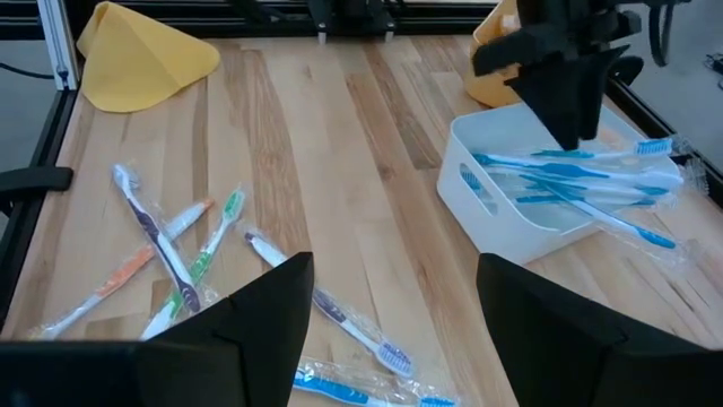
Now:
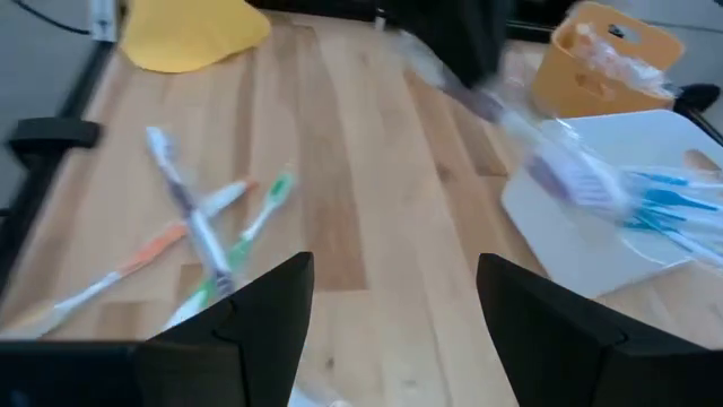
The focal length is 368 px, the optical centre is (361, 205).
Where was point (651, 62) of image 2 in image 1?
hidden
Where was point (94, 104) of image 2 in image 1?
[63, 150]
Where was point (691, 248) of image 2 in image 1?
[591, 212]
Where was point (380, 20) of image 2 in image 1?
[321, 35]
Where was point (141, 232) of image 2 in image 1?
[115, 258]
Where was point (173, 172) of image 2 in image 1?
[137, 203]
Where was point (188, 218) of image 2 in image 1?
[154, 242]
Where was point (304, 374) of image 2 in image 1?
hidden
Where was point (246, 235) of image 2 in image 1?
[207, 250]
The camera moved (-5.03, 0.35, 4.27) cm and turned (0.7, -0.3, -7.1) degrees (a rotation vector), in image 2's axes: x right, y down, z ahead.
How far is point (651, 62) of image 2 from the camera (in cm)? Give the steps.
Same point in image 1: hidden, so can't triangulate
Depth: about 50.1 cm
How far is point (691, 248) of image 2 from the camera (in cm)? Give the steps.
Same point in image 1: (591, 212)
Lens distortion: small
With the camera's turn undone = (591, 212) rotated by (-0.7, 0.3, 7.1) degrees = (591, 245)
Shift in x = 591 - 691 = -100 px
Pixels from centre = 591 - 361 = 230 px
Depth = (focal length * move right - pixels from centre * move ahead) / shift = (368 * (-5.03) - 230 * 4.27) / (-100) = (-1851.04 - 982.1) / (-100) = -2833.14 / (-100) = 28.3 cm
